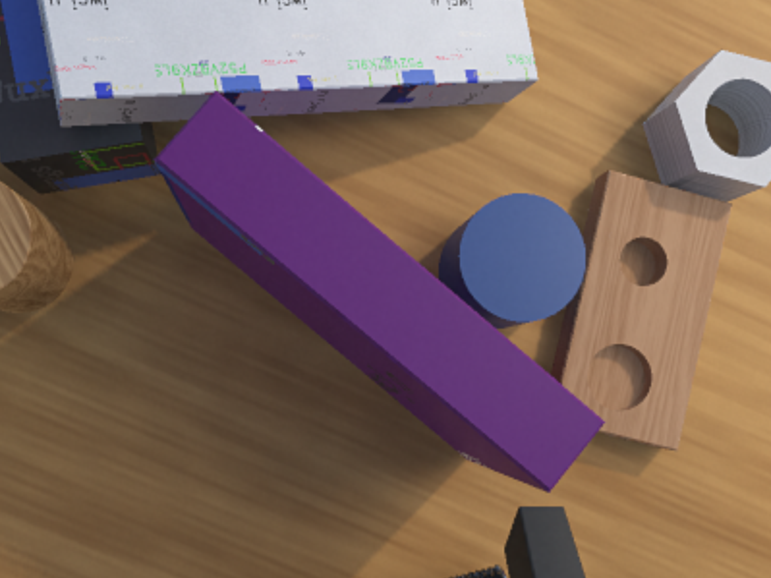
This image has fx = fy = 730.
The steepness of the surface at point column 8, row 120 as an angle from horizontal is 0°.
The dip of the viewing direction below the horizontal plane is 79°.
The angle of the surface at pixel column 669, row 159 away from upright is 0°.
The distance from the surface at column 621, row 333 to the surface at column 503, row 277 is 0.05 m.
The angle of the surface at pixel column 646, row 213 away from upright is 90°.
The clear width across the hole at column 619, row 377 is 0.02 m.
